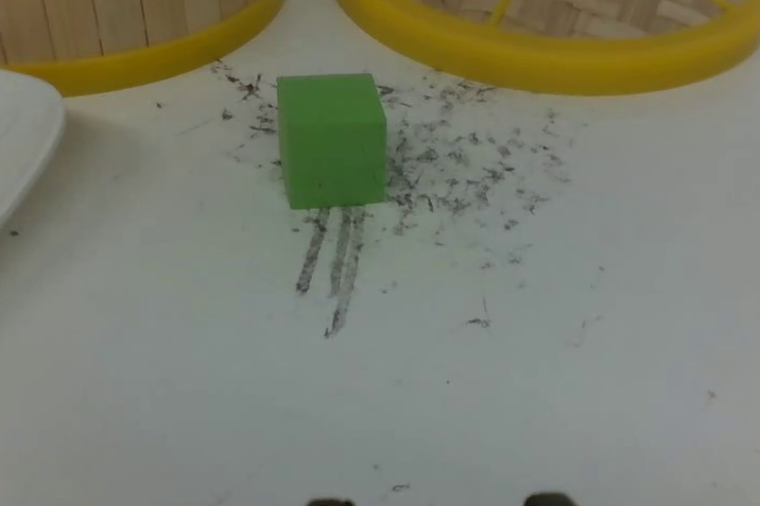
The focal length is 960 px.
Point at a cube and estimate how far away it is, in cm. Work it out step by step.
Location: (332, 120)
Opposite edges: (329, 75), (337, 205)
Apparent size = √((337 - 329)² + (205 - 75)²) = 130 px
Physical size ≈ 4.6 cm
Distance = focal length × physical size / apparent size = 960 × 4.6 / 130 = 34.0 cm
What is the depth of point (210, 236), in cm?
33.0
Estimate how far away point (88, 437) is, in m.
0.265
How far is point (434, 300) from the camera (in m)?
0.312
